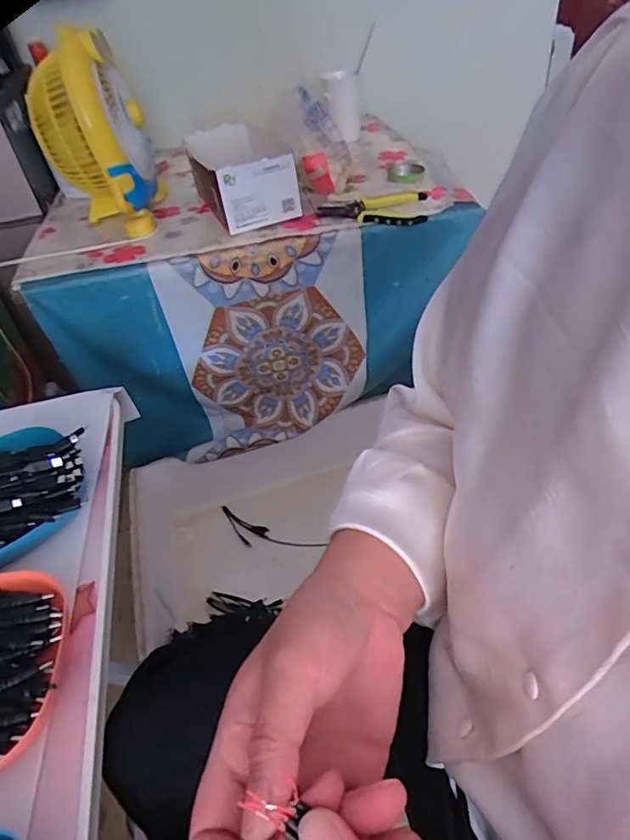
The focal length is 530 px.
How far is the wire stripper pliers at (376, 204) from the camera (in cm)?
83.9
